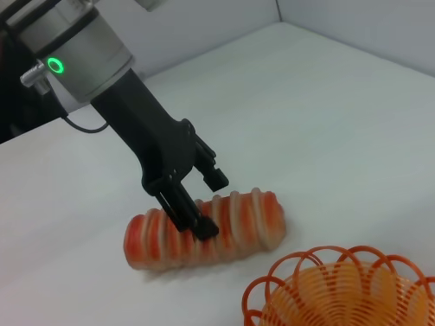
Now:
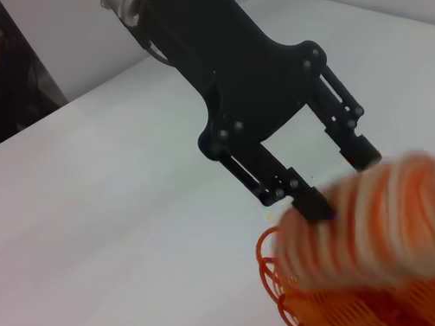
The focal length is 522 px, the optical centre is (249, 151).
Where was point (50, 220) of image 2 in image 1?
[32, 235]
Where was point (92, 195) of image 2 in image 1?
[78, 214]
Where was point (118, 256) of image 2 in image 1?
[98, 282]
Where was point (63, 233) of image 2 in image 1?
[44, 251]
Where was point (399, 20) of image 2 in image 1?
[405, 70]
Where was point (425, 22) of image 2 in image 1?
[432, 75]
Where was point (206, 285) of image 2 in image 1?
out of view
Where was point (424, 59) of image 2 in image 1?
[427, 113]
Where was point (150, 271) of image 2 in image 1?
[129, 303]
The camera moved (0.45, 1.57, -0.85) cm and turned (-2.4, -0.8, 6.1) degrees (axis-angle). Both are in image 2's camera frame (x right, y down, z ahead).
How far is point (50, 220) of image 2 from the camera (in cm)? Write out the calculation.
Same point in image 1: (32, 235)
Lens distortion: small
Corrected for the turn = (32, 235) rotated by (2.4, 0.8, -6.1) degrees = (51, 234)
Shift in y = 234 − 220 = 14 px
Pixels from centre = 234 − 151 = 83 px
Depth = (focal length × move down − pixels from centre × move ahead) / shift = (522 × 1.57 − 83 × (-0.85)) / 14 = (819.54 − (-70.55)) / 14 = 890.09 / 14 = 63.6 cm
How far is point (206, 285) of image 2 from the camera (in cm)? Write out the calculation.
Same point in image 1: out of view, so can't triangulate
Estimated depth ≈ 45.5 cm
